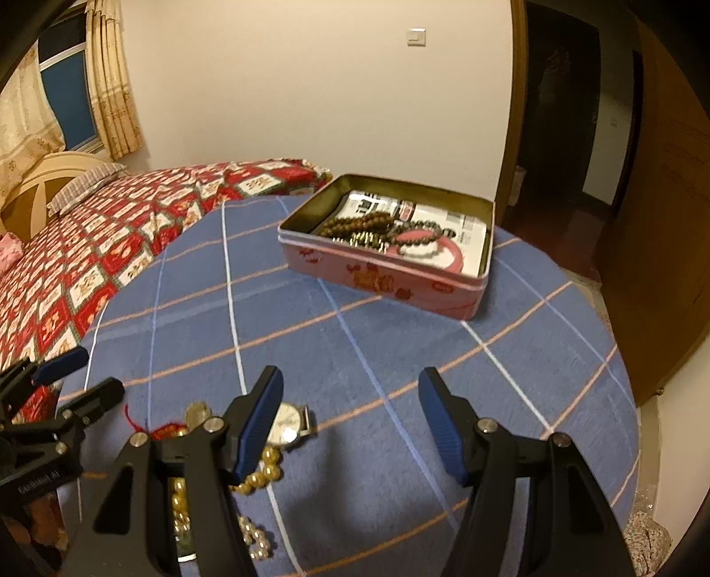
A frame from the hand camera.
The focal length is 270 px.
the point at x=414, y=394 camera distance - 6.8 inches
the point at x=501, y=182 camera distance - 41.7 inches
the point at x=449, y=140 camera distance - 41.1 inches
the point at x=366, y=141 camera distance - 48.6 inches
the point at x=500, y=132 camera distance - 35.2 inches
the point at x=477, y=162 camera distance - 41.5 inches
